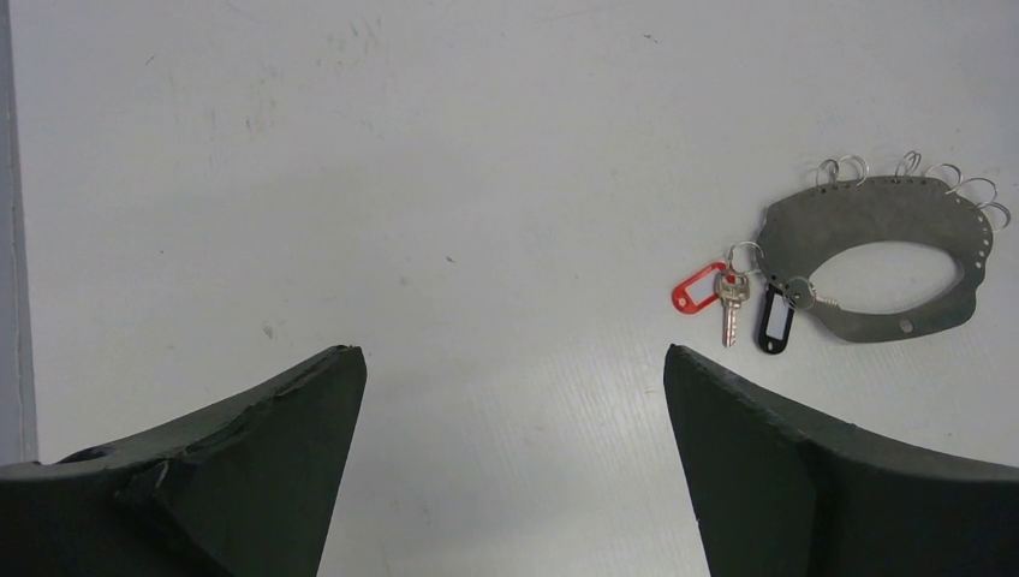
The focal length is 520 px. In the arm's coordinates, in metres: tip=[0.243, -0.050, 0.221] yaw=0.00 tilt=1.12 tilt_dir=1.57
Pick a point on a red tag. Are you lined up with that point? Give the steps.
Red tag: pixel (695, 295)
Where the gripper would land if lowered vertically: (511, 396)
Gap right in the image ≈ 0.126 m
Gap up in the image ≈ 0.068 m
Image right, in the arm's axes = (cos(yaw), sin(yaw)) = (cos(0.00), sin(0.00)) = (1.000, 0.000)
Image up, in the arm's axes = (-sin(yaw), cos(yaw)) = (0.000, 1.000)
Move = gap right × image right + gap up × image up = 0.126 × (1.000, 0.000) + 0.068 × (0.000, 1.000) = (0.126, 0.068) m
New position = tip + move = (0.243, -0.050) + (0.126, 0.068) = (0.369, 0.018) m
Length of the move = √(0.126² + 0.068²) = 0.143 m
Lined up (within 0.02 m)? 0.143 ≥ 0.02, so no
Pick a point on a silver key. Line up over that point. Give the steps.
Silver key: pixel (733, 289)
Where the gripper would land if lowered vertically: (511, 396)
Gap right in the image ≈ 0.152 m
Gap up in the image ≈ 0.072 m
Image right, in the arm's axes = (cos(yaw), sin(yaw)) = (cos(0.00), sin(0.00)) = (1.000, 0.000)
Image up, in the arm's axes = (-sin(yaw), cos(yaw)) = (0.000, 1.000)
Move = gap right × image right + gap up × image up = 0.152 × (1.000, 0.000) + 0.072 × (0.000, 1.000) = (0.152, 0.072) m
New position = tip + move = (0.243, -0.050) + (0.152, 0.072) = (0.395, 0.022) m
Length of the move = √(0.152² + 0.072²) = 0.168 m
Already lined up (within 0.02 m)? 0.168 ≥ 0.02, so no
